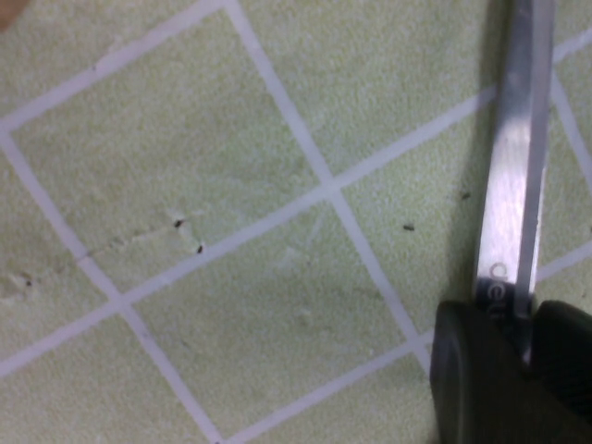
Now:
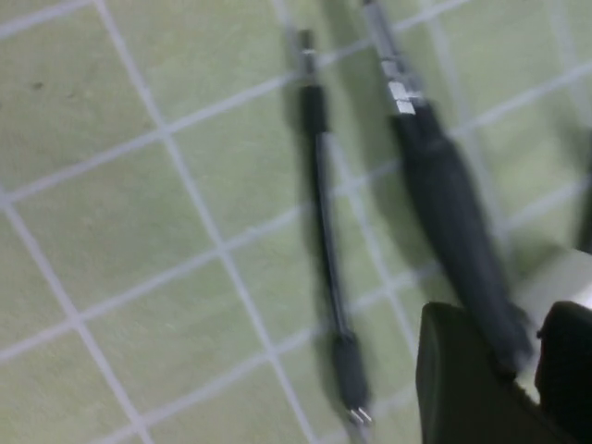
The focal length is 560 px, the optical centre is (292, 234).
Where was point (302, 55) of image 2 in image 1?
out of view
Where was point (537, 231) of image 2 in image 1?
out of view
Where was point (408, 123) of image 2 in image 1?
out of view
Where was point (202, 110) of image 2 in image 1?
out of view
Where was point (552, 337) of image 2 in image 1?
on the gripper
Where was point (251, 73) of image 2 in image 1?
out of view
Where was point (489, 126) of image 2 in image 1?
out of view
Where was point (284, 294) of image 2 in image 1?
out of view
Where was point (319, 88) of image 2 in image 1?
out of view
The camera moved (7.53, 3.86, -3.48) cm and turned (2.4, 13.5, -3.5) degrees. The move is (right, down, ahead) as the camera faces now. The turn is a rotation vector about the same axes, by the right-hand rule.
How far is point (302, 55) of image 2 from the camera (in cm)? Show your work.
Match in image 1: out of view, so can't triangulate
Depth: about 17.5 cm
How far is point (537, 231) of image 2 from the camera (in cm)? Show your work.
Match in image 1: out of view, so can't triangulate
Depth: about 21.2 cm
